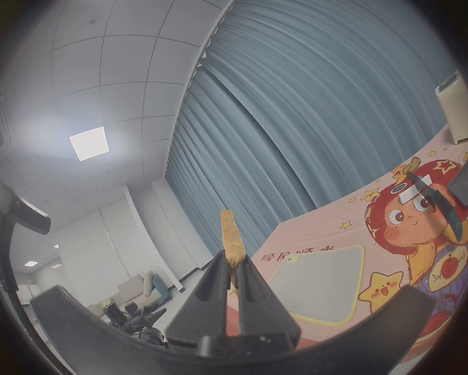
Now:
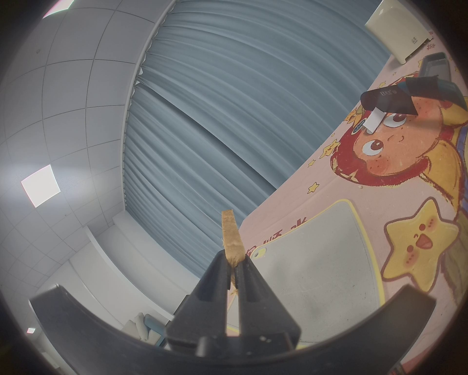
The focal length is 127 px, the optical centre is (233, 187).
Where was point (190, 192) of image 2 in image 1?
[231, 180]
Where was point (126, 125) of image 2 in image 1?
[182, 103]
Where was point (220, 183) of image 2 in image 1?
[263, 181]
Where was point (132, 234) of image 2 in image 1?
[165, 201]
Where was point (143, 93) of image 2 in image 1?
[204, 76]
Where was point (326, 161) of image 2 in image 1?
[364, 206]
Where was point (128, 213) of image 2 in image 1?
[167, 182]
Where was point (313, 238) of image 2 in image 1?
[333, 263]
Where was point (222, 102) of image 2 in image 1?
[284, 107]
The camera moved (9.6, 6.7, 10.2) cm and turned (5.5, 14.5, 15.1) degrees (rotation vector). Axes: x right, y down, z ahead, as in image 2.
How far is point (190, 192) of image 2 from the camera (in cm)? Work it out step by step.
In image 1: (231, 180)
Lens distortion: small
With the camera's turn undone = (231, 180) rotated by (-5.5, -14.5, -15.1) degrees = (198, 197)
Shift in x = 198 - 190 = 8 px, too small to triangulate
Depth ~ 151.4 cm
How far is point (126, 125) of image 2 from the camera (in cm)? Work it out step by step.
In image 1: (182, 103)
Lens distortion: too large to triangulate
Depth ~ 152.0 cm
